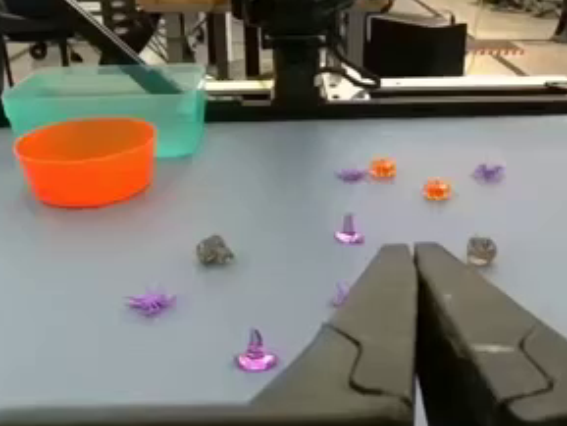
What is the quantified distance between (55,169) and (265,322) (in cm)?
24.2

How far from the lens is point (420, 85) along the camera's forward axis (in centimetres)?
77.2

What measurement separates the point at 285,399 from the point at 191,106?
1.894 feet

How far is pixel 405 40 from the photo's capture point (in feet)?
5.588

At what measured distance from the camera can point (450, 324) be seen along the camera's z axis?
0.250 ft

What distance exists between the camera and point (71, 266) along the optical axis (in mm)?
451

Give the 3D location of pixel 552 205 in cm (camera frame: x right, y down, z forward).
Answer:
(22.1, -0.6, 50.6)

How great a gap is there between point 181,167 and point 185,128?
0.043 meters

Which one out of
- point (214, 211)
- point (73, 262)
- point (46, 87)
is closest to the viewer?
point (73, 262)

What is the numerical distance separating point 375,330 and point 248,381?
10.96 inches

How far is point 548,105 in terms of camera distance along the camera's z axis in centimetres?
71.9

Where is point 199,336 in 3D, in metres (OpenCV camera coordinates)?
(-0.047, 0.070, 0.376)

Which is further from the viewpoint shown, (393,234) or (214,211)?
(214,211)

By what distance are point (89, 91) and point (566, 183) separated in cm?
50.2

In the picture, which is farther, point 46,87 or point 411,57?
point 411,57

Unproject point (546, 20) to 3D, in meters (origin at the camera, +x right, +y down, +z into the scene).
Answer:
(1.500, -1.095, 3.442)

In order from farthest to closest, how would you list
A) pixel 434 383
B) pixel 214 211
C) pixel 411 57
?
1. pixel 411 57
2. pixel 214 211
3. pixel 434 383

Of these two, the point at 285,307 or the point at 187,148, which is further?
the point at 187,148

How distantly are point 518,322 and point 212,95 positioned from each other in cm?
70.6

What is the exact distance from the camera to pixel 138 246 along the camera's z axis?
1.550ft

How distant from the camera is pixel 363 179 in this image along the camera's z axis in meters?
0.562

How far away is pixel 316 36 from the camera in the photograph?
2.287 ft

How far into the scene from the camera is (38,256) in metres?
0.464
